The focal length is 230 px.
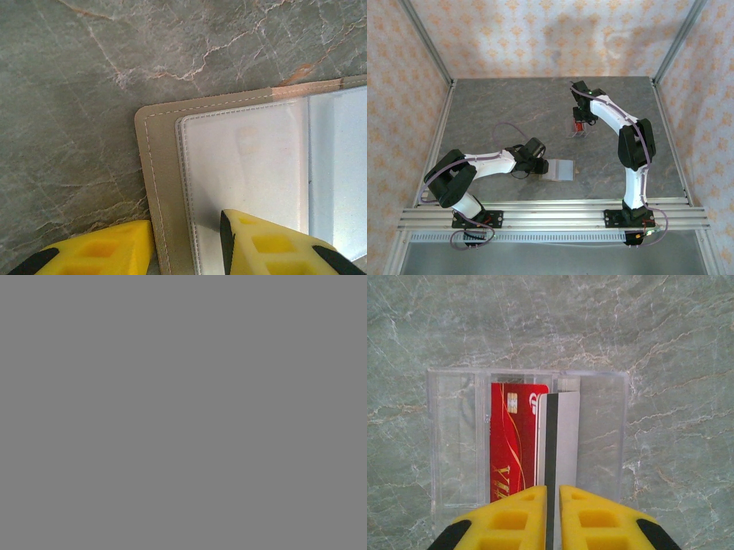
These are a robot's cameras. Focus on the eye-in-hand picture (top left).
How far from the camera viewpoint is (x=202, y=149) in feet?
0.301

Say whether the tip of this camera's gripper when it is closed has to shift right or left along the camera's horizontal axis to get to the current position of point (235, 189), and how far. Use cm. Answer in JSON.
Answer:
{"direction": "right", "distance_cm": 2.3}

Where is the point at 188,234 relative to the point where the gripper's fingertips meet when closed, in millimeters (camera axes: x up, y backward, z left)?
(-7, -3, -2)

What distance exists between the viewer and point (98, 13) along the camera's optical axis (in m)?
0.076

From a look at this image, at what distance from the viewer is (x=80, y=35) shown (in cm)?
7.5

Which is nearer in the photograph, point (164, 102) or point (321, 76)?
point (164, 102)

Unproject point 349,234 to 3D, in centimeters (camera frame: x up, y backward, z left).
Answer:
(-5.3, -12.3, -9.3)

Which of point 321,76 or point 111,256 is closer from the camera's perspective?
point 111,256

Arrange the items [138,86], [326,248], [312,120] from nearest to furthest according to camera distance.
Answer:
[326,248], [138,86], [312,120]

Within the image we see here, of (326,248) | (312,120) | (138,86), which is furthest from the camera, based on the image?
(312,120)

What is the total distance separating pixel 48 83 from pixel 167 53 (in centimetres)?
4.3

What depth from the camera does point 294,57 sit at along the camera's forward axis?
0.340ft

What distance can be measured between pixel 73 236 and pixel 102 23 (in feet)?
0.255

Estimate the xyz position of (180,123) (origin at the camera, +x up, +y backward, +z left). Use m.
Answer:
(0.006, -0.088, 0.000)

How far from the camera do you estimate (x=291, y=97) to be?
10.1 cm

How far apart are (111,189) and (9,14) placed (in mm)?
65

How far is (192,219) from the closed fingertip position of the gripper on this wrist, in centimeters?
0.4

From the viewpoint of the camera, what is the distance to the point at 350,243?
0.407 ft

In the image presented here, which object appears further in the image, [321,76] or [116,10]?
[321,76]

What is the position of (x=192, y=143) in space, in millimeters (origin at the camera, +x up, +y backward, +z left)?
(-2, -90, -5)

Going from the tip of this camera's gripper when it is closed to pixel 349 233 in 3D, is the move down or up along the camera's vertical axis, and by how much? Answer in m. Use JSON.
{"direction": "down", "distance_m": 0.018}

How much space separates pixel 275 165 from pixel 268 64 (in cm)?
4.5

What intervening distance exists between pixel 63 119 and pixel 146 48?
3.9 centimetres

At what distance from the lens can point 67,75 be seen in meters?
0.076

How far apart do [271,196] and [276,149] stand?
22 mm

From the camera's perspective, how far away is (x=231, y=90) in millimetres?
96

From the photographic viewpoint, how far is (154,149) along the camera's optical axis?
3.45 inches
